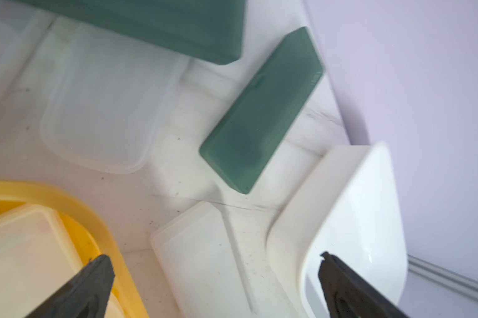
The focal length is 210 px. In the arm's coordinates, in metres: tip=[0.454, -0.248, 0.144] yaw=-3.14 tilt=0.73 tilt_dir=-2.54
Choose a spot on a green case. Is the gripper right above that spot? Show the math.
Green case: at (238, 147)
Spot straight below the gripper: (142, 198)
Error right in the picture ≈ 0.089 m
Error up in the picture ≈ 0.040 m
Picture right, in the arm's axes = (cos(yaw), sin(yaw)) = (cos(-3.14), sin(-3.14)) = (-1.000, -0.002)
Picture up, in the arm's axes = (-sin(yaw), cos(yaw)) = (0.002, -1.000)
Move = error right · picture right + error up · picture up = 0.089 · (-1.000, -0.002) + 0.040 · (0.002, -1.000) = (-0.089, -0.040) m
New position = tip + move = (0.454, -0.248) + (-0.089, -0.040) = (0.365, -0.288) m
Length of the move = √((-0.089)² + (-0.040)²) = 0.098 m
Lined up (within 0.02 m)? 0.098 ≥ 0.02, so no
